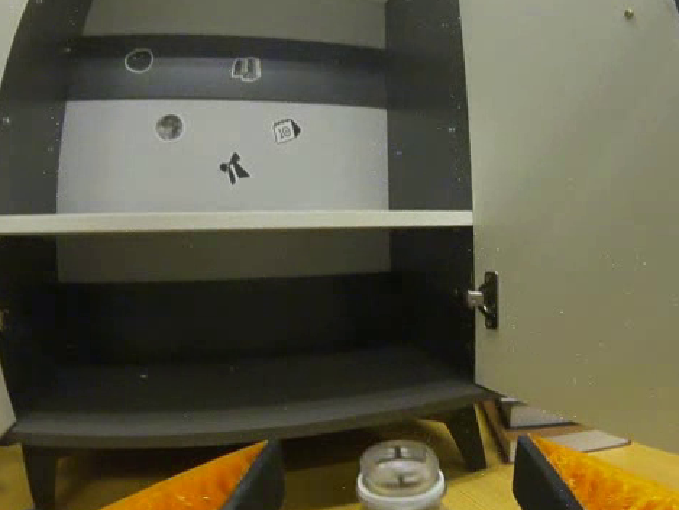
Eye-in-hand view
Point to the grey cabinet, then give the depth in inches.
<243, 222>, 14 inches
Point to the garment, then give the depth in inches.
not found
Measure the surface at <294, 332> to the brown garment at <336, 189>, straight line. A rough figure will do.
not found
